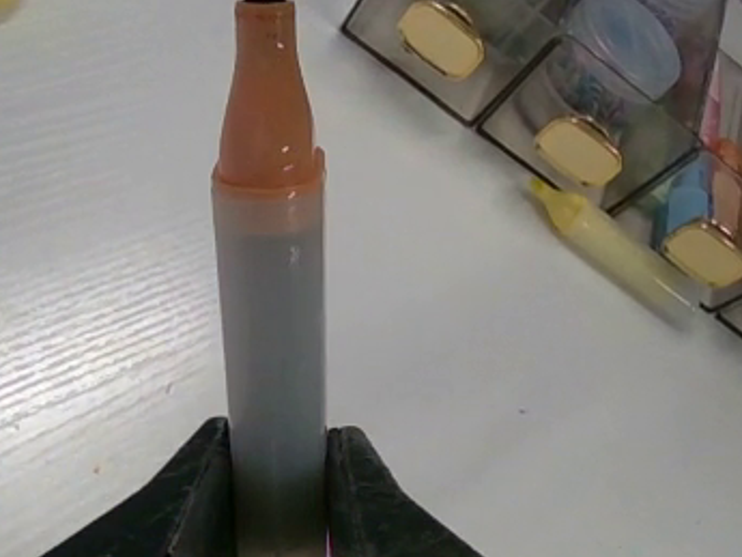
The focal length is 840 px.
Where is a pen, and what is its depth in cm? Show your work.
Location: (272, 175)
Edge pixels: (220, 298), (324, 297)
Apparent span = sqrt((324 - 220)^2 + (298 - 297)^2) = 104 px
Actual span: about 1.4 cm
Distance = focal length * actual span / apparent span = 840 * 1.4 / 104 = 11.3 cm
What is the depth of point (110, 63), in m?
0.321
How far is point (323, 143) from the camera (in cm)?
35.4
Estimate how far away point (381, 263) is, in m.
0.341
